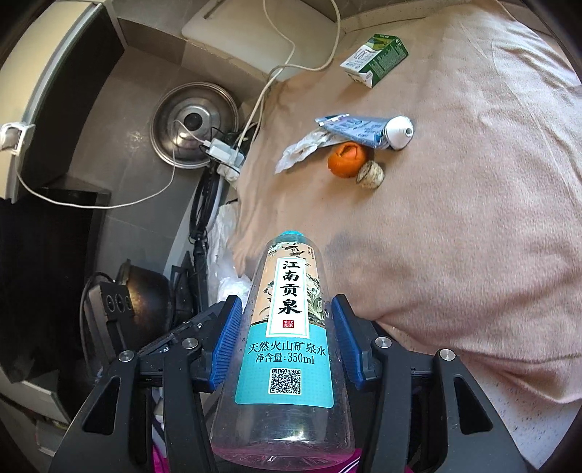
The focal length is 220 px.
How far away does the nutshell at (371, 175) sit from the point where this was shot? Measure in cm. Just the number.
21.4
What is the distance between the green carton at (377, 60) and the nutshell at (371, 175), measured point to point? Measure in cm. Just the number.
21.2
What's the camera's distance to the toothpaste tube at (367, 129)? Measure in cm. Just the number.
24.1
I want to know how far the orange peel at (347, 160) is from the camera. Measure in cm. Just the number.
23.7
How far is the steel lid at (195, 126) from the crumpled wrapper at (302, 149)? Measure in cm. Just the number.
47.2
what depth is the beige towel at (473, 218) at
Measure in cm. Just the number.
13.2
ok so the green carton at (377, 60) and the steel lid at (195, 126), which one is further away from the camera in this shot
steel lid
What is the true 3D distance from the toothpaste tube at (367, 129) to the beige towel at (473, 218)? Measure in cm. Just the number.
17.0
